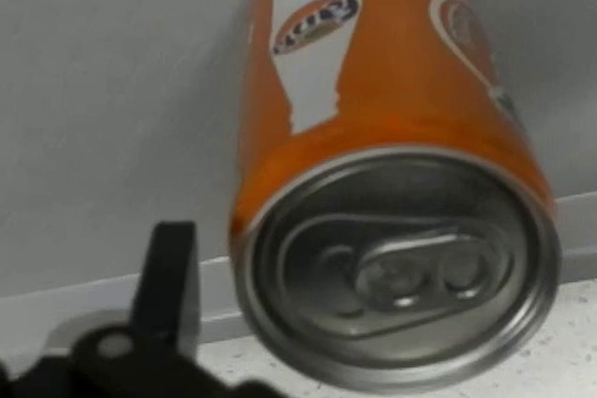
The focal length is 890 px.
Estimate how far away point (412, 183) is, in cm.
14.1
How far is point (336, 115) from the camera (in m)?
0.145
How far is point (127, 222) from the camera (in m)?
0.274
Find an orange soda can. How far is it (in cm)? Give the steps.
Location: (392, 65)
Edge pixels: (239, 180), (523, 130)
Span in pixels = √((523 - 239)² + (180 - 130)²) = 288 px
Real span ≈ 4.8 cm
Distance = focal length × real span / span in pixels = 890 × 4.8 / 288 = 14.8 cm
